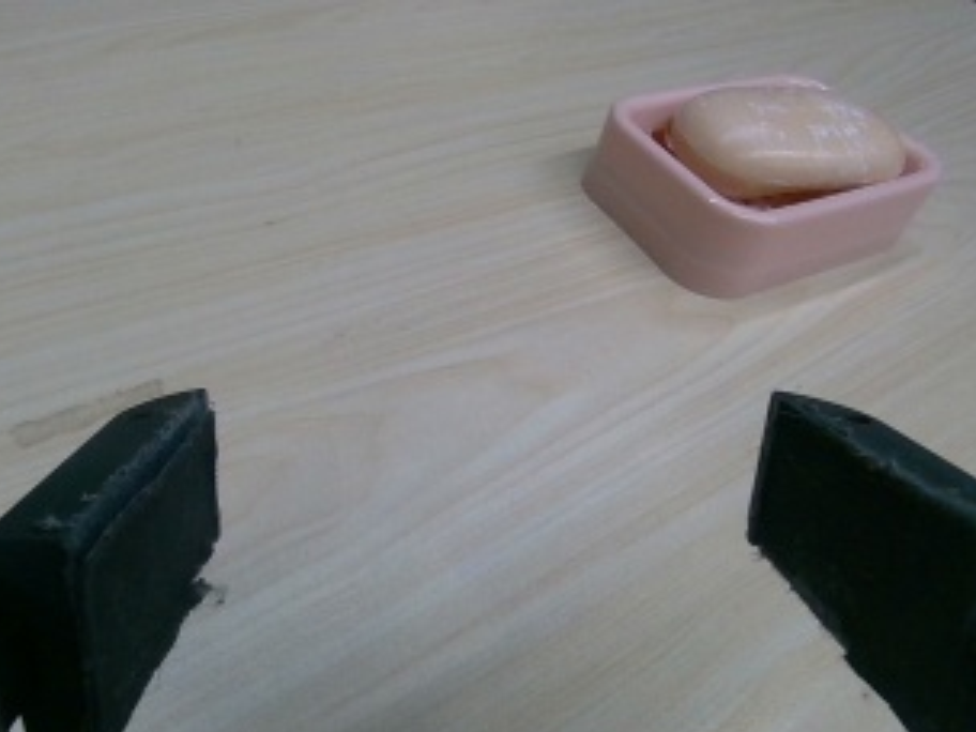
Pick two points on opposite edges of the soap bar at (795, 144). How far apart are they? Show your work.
True size ≈ 8.7 cm
Edge pixels: (669, 144), (900, 144)
Apparent size = 900 - 669 = 231 px
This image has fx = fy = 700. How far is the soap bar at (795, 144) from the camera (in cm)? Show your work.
Depth = focal length * true size / apparent size = 700 * 8.7 / 231 = 26.4 cm
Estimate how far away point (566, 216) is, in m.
0.273
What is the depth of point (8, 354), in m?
0.196
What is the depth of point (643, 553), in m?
0.183
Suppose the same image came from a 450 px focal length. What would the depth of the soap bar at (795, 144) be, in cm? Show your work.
Depth = focal length * true size / apparent size = 450 * 8.7 / 231 = 16.9 cm
